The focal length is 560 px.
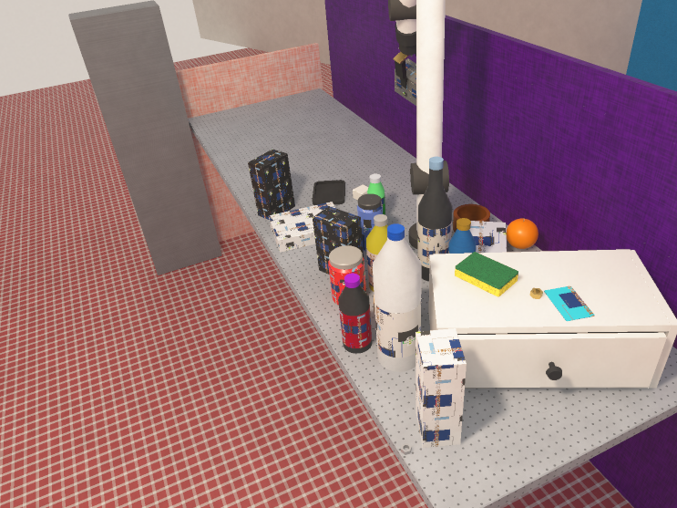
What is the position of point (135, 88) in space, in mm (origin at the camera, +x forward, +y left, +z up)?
(2051, 740, 601)

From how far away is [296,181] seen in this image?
1.787m

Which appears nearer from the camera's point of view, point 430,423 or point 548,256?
point 430,423

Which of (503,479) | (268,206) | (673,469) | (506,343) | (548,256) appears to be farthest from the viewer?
(268,206)

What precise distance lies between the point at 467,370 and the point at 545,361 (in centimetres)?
13.6

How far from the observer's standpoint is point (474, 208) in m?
1.497

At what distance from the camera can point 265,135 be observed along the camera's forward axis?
210.6 centimetres

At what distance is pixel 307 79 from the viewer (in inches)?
95.98

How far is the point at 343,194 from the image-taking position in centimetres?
167.3

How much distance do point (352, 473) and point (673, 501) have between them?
0.819m

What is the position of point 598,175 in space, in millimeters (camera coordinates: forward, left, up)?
(1232, -577, 174)

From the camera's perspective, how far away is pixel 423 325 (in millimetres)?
1207

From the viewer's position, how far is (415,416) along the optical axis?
3.332 feet

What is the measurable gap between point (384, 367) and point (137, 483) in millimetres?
979

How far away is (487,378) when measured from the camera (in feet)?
3.350

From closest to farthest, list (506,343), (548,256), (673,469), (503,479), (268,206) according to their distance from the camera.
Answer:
(503,479), (506,343), (548,256), (673,469), (268,206)

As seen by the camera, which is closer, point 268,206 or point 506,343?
point 506,343

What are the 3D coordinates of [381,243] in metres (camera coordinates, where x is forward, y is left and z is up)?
(1.226, -0.094, 0.022)

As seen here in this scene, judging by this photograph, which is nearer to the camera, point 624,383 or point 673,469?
point 624,383

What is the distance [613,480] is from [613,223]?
2.459 ft

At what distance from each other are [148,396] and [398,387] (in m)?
1.165

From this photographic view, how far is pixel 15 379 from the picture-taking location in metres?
2.040

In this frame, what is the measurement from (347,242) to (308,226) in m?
0.240
